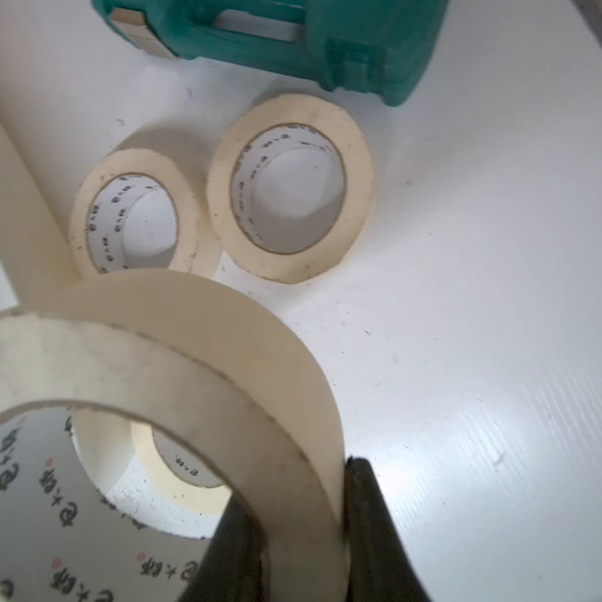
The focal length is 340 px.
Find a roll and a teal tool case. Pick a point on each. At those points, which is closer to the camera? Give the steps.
Roll: pixel (294, 122), depth ≈ 22.0 cm
Teal tool case: pixel (364, 44), depth ≈ 19.7 cm
Depths: 19.7 < 22.0
Closer: teal tool case
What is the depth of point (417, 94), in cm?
24.0
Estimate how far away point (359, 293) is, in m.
0.250
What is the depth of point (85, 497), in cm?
11.6
